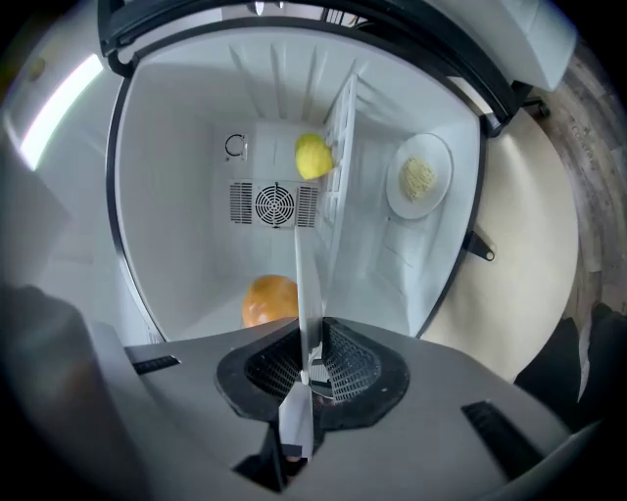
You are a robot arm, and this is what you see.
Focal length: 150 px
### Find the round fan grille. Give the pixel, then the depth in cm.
(274, 204), 28 centimetres

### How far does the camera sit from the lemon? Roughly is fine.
15 centimetres

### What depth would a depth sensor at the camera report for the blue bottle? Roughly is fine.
There isn't a blue bottle in this view.

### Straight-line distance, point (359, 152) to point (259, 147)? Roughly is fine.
20 centimetres

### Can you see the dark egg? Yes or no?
no

